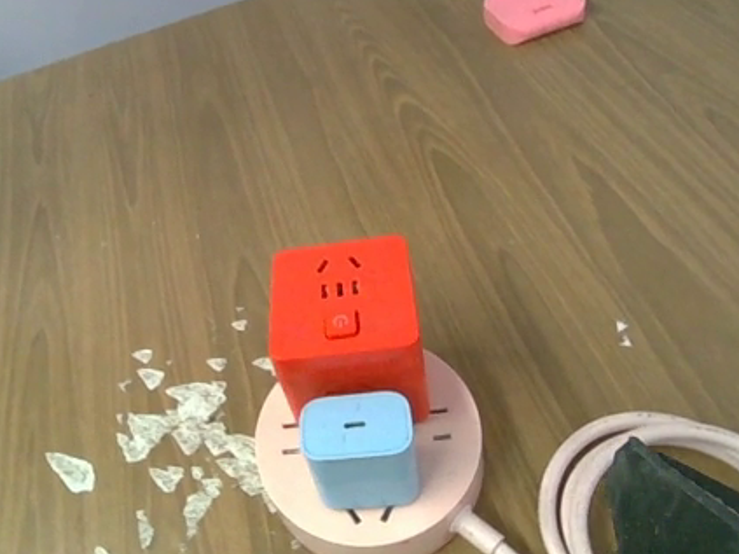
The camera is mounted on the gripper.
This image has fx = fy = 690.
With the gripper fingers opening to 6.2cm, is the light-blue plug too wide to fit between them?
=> No.
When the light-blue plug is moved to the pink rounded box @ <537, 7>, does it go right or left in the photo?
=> Right.
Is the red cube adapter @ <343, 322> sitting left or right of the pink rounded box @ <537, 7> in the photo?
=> Left.
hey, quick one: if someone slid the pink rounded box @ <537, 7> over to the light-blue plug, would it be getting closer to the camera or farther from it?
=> Closer.
